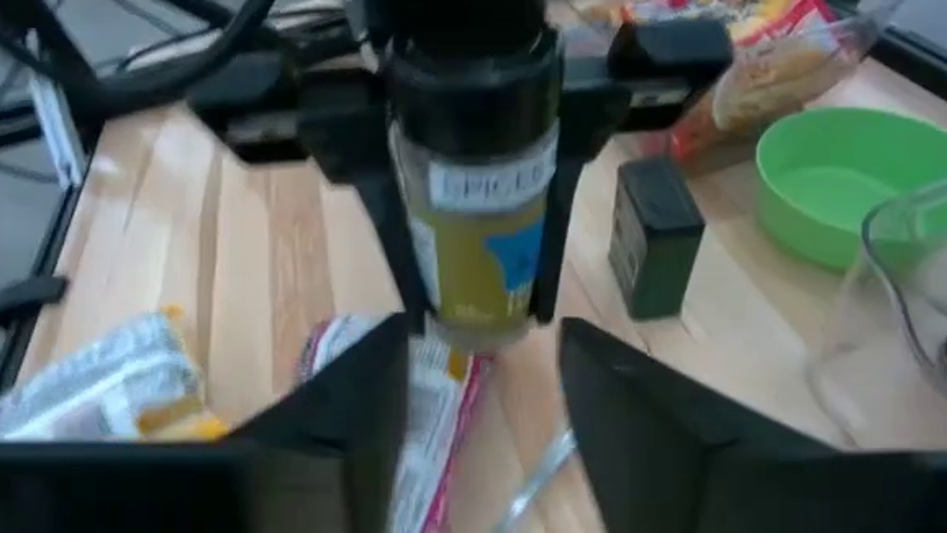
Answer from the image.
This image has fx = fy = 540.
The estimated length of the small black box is 10 cm.
